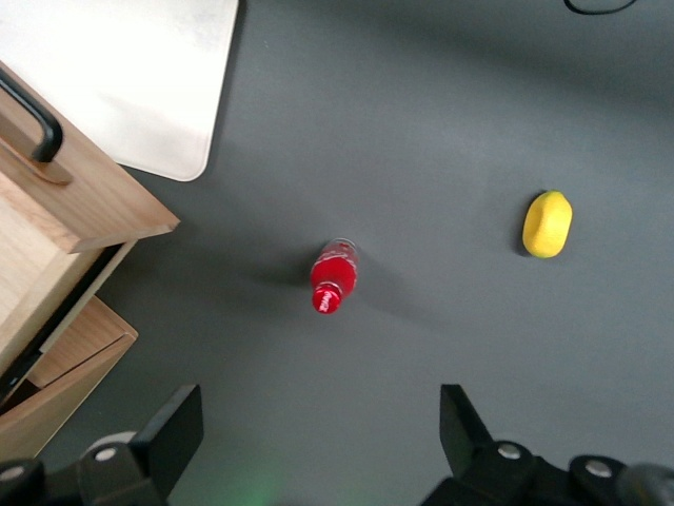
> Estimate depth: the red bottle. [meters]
0.423
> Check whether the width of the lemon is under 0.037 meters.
no
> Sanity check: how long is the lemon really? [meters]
0.087
